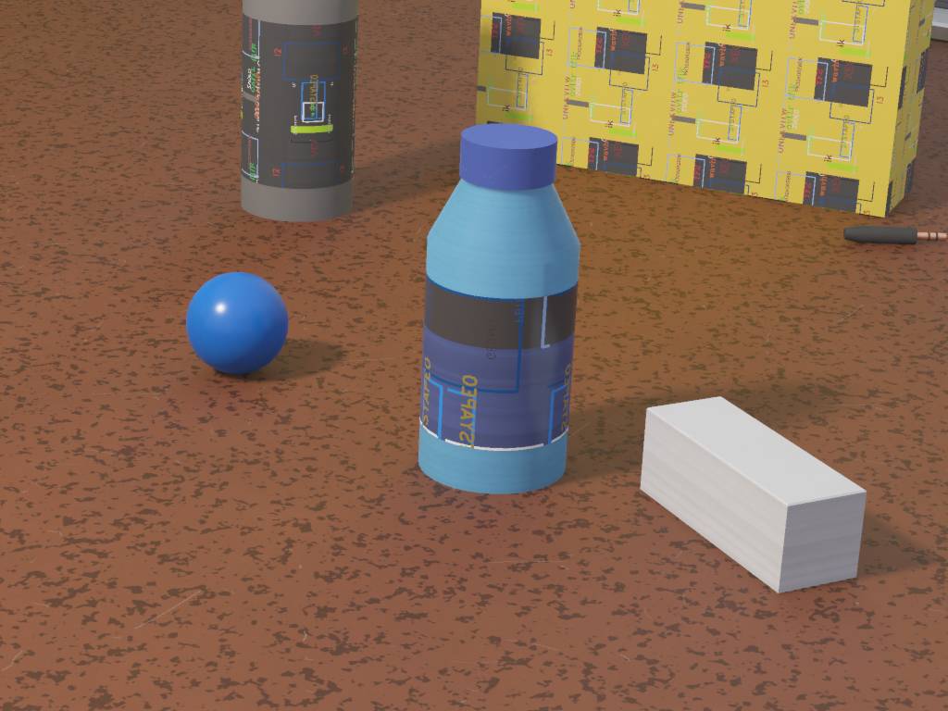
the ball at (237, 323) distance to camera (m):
0.751
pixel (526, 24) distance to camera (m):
1.031
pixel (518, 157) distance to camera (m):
0.657
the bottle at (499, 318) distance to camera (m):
0.665
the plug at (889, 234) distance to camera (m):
0.949
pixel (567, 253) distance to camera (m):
0.669
